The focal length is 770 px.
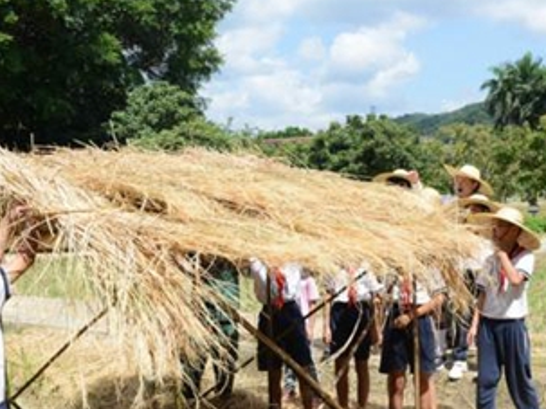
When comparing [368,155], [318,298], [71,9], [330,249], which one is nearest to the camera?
[330,249]

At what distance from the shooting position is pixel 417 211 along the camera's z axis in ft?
14.9

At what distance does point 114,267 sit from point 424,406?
3383 millimetres

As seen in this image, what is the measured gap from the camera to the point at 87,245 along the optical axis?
2.88 meters

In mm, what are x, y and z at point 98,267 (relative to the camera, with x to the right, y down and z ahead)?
(-640, 233, 2805)

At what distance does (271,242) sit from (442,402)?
3.64 meters

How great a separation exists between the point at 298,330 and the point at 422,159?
74.0 feet

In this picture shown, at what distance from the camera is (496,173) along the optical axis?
97.1 feet

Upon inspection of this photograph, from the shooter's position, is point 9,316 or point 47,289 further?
point 9,316

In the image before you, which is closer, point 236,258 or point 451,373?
point 236,258

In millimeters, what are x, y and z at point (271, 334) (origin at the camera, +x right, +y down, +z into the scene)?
(-13, 875, 5112)

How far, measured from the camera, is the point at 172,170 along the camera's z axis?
394cm

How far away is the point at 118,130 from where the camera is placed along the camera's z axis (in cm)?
2252

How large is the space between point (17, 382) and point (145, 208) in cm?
393

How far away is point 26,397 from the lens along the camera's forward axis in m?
6.33

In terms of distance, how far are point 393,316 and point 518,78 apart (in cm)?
5881

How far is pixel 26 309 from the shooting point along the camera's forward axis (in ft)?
31.6

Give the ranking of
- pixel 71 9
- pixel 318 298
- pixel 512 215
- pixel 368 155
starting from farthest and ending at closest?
pixel 368 155 → pixel 71 9 → pixel 318 298 → pixel 512 215

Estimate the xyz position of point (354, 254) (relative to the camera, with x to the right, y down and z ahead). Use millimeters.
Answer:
(360, 227, 3412)

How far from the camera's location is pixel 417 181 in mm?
5985

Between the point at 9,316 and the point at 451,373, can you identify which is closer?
the point at 451,373

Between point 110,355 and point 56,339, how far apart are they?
4933 mm

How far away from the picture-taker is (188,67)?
28136 mm
